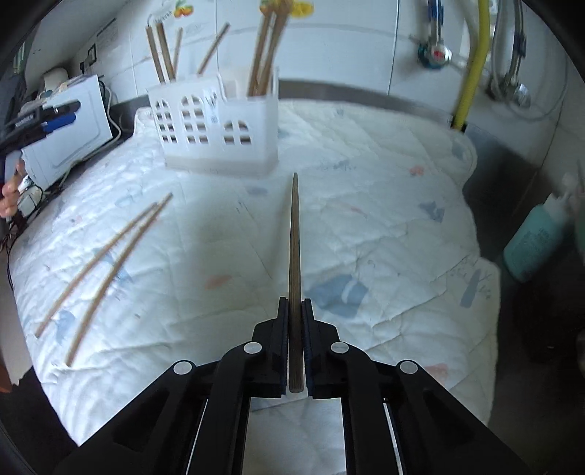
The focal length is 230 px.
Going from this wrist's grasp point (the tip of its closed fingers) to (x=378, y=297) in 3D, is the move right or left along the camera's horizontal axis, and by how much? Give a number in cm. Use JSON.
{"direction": "right", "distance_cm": 6.9}

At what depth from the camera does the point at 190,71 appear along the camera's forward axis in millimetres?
348

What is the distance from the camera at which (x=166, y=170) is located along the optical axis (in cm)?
30.8

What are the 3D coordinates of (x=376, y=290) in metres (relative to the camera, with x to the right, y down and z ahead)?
(0.069, 0.034, 0.173)

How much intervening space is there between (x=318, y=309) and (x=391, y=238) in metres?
0.111

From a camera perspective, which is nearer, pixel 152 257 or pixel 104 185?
pixel 152 257

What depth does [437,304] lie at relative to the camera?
0.160m

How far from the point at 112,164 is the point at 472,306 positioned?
2.101ft

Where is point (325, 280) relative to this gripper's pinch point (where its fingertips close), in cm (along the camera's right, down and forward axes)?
(2.6, -1.1, 5.2)

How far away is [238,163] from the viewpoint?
10.86 inches

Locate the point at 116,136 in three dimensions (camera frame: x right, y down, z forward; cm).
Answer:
(-57.8, -37.1, 50.3)

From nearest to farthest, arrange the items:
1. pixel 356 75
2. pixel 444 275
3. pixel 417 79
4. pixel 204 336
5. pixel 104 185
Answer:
1. pixel 204 336
2. pixel 444 275
3. pixel 417 79
4. pixel 356 75
5. pixel 104 185

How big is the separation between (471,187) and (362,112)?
0.227m

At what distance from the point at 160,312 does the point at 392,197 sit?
0.285m

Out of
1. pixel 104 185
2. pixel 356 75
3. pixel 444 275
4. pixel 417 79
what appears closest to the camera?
pixel 444 275

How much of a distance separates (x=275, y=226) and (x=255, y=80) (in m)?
0.160

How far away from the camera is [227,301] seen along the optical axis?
16.8 centimetres

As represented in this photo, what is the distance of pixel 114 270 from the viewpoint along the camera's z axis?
181mm

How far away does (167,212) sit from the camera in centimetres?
23.9

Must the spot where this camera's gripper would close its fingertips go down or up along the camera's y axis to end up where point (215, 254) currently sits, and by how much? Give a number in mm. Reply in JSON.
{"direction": "up", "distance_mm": 32}

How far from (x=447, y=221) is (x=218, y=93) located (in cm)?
31.9

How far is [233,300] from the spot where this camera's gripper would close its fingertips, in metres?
0.061

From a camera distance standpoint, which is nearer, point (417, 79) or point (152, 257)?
point (152, 257)

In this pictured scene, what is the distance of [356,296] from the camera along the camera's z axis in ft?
0.559

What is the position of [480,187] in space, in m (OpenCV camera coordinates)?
(0.327, -0.107, 0.277)

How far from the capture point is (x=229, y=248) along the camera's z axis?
0.204 meters

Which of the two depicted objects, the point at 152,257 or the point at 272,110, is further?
the point at 272,110
